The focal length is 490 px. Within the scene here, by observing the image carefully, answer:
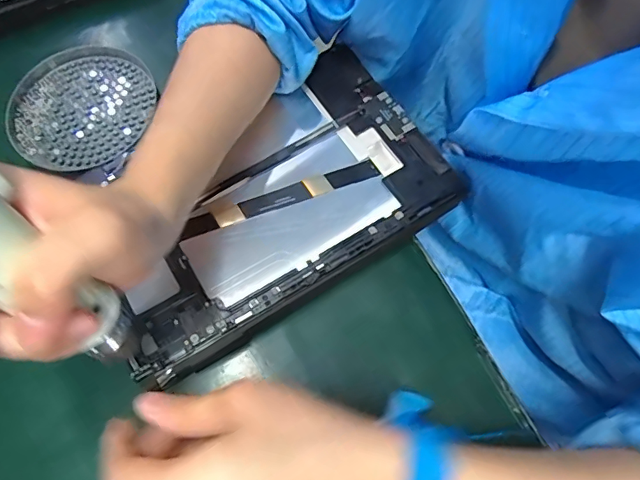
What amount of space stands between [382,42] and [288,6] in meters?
0.07

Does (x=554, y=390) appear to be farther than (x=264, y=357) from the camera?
Yes

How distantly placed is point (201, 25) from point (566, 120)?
0.725 feet

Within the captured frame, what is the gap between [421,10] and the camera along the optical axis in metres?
0.32

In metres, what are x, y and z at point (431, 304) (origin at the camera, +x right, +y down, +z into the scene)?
(0.075, 0.044, 0.344)

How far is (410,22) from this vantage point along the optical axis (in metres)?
0.33

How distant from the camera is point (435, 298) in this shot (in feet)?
1.14

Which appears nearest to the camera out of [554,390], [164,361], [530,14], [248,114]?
[530,14]

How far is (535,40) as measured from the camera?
233 mm

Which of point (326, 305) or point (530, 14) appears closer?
point (530, 14)

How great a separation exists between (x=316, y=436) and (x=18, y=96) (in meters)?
0.35

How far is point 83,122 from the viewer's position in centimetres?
36.7

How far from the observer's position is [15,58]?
1.374 feet

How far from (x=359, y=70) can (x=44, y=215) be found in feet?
0.84

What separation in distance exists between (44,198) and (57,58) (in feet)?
0.82

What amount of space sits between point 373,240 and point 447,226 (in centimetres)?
8.2

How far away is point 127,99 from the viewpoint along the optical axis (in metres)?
0.38

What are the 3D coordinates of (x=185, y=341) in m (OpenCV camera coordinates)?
(-0.081, 0.062, 0.292)

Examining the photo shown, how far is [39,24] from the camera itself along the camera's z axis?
41.8 centimetres

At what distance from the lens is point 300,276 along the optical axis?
0.31 meters

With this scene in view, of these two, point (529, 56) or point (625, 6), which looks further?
point (529, 56)

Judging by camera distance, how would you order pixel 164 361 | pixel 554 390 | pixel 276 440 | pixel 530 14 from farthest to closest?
1. pixel 554 390
2. pixel 164 361
3. pixel 530 14
4. pixel 276 440

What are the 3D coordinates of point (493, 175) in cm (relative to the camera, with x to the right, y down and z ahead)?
(10.1, -3.8, 29.8)
